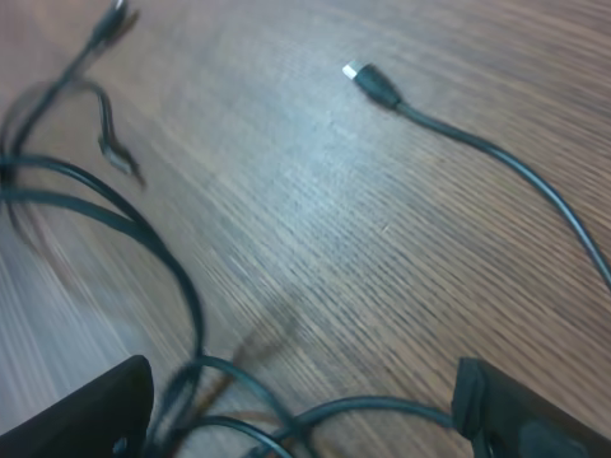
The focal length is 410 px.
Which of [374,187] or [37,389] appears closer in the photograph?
[374,187]

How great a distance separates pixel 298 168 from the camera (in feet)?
0.596

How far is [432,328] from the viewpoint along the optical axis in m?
0.141

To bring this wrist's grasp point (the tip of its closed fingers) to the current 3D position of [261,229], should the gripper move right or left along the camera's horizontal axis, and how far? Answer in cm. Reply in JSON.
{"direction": "left", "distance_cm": 2.0}

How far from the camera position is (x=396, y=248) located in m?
0.153

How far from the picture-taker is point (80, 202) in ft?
0.786

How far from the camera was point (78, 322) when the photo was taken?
21.4 cm

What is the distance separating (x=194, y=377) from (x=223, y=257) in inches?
2.06

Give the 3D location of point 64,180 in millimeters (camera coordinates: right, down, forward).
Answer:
(-147, -30, 252)

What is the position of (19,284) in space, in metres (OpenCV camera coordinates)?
(-0.168, 0.033, 0.244)

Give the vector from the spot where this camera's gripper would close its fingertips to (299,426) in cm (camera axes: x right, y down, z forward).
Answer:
(-0.3, 3.8, 5.6)

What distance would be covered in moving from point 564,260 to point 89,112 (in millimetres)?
268

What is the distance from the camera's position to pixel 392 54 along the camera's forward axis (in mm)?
177

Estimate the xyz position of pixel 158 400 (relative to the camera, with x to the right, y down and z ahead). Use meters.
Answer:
(-0.064, 0.075, 0.180)

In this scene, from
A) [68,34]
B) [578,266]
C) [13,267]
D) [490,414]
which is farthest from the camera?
[68,34]

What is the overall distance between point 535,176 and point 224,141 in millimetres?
138

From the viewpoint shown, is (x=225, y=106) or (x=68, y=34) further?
(x=68, y=34)

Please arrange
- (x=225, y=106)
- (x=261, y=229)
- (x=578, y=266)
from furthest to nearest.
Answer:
(x=225, y=106) → (x=261, y=229) → (x=578, y=266)

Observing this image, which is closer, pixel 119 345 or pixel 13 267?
pixel 119 345

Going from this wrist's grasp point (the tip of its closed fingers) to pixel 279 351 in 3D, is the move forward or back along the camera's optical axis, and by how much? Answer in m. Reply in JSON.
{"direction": "forward", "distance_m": 0.068}

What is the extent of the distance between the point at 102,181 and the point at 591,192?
23.4cm

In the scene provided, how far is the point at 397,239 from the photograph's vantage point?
15.4cm

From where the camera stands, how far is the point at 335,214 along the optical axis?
0.168m

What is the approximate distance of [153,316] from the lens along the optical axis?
19.4cm

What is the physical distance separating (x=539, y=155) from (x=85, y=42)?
293 mm

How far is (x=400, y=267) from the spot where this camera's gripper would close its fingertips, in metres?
0.069

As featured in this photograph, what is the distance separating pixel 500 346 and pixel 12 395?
0.797 ft
